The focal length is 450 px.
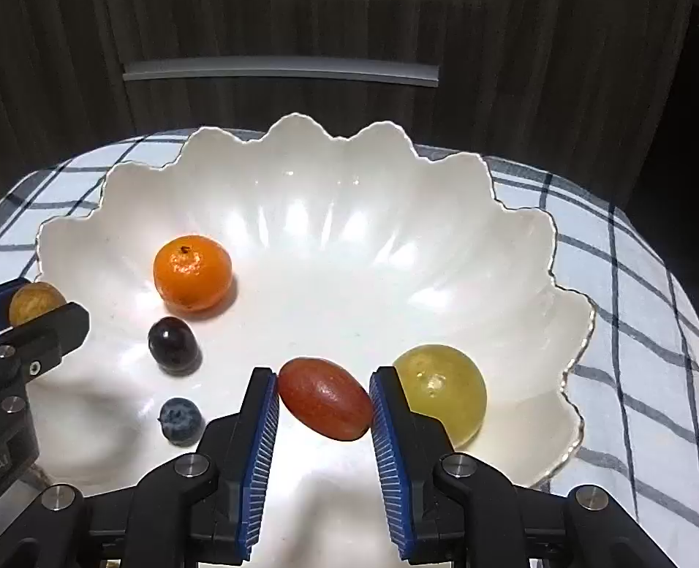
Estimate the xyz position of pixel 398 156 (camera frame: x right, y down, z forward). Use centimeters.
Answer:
(3.2, -8.1, 27.9)

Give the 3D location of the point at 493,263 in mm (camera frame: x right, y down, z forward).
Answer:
(79, -11, 238)

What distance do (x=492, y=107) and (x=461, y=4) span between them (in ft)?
0.621

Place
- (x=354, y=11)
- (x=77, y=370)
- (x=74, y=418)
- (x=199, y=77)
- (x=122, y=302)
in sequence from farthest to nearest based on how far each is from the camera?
(x=199, y=77)
(x=354, y=11)
(x=122, y=302)
(x=77, y=370)
(x=74, y=418)

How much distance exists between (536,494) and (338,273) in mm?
214

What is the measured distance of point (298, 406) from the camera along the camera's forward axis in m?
0.113

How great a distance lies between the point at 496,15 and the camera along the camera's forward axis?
57.6 cm

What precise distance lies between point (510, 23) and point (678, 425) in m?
0.616

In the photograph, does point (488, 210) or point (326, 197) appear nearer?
point (488, 210)

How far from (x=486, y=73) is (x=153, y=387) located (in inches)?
26.40

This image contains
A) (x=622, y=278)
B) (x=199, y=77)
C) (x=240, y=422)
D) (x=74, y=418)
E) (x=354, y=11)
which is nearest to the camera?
(x=240, y=422)

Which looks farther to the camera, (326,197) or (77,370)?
(326,197)

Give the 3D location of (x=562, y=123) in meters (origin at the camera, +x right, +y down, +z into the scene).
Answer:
(0.377, -0.273, 0.691)

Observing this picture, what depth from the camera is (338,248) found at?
0.945ft

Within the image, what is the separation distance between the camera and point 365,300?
26.5cm

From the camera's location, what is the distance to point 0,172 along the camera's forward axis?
32.00 inches

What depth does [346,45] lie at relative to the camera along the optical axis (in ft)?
2.139

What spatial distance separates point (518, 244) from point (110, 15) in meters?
0.798

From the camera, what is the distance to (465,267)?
0.252 metres

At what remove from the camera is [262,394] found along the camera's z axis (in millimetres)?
107

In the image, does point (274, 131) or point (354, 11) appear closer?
point (274, 131)

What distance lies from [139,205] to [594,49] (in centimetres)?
70.1

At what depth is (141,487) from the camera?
0.230ft
